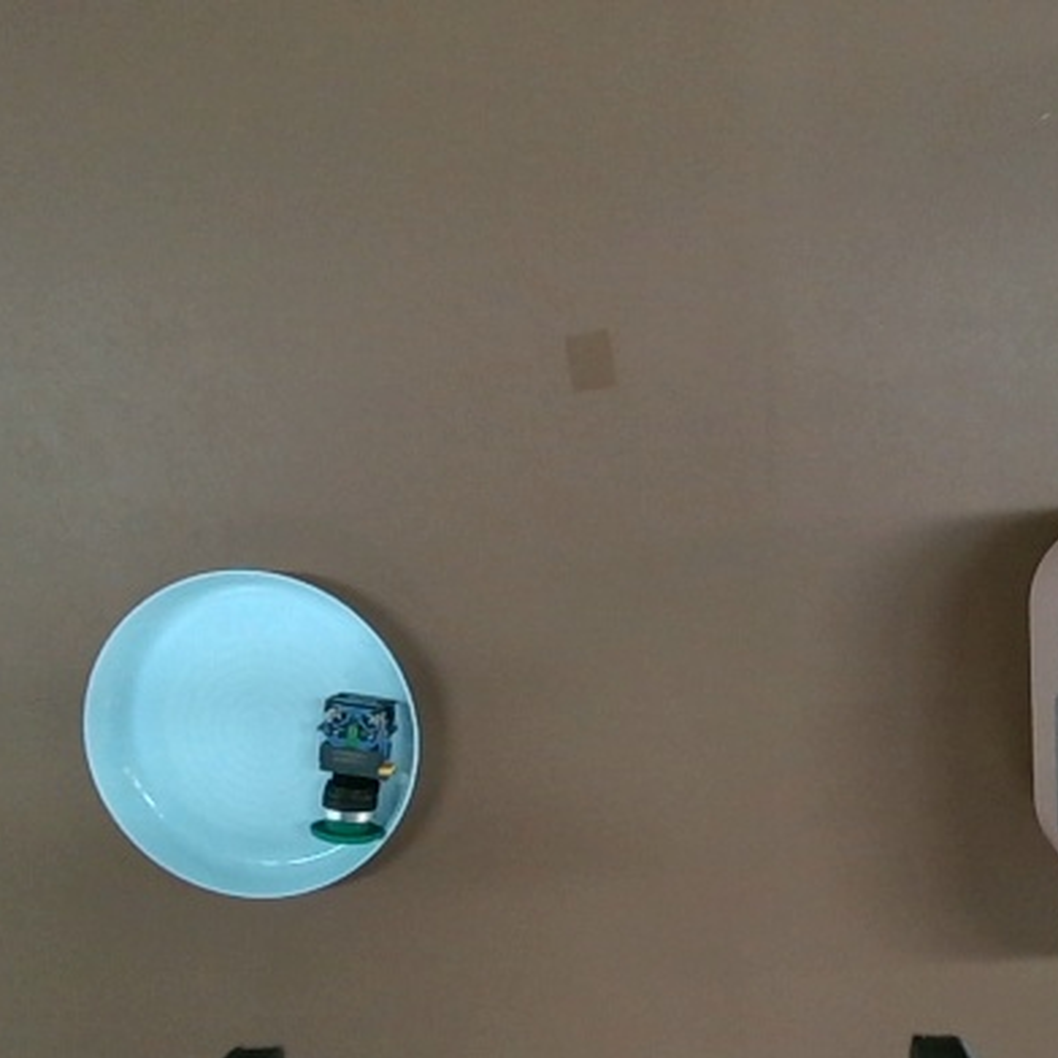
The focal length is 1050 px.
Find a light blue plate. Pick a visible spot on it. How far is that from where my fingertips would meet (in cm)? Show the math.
Where the fingertips would meet: pixel (605, 1057), depth ≈ 16.4 cm
Light blue plate: pixel (215, 677), depth ≈ 58.2 cm
Forward = object depth - fingertip depth = 58.2 - 16.4 = 41.8 cm
Right of the fingertips ≈ -24.4 cm
Down from the fingertips ≈ -5.3 cm
Total distance = sqrt(forward^2 + right^2 + down^2) = sqrt(41.8^2 + (-24.4)^2 + (-5.3)^2) = 48.7 cm
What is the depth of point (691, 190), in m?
0.542
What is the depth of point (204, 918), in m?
0.609
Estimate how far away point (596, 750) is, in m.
0.591
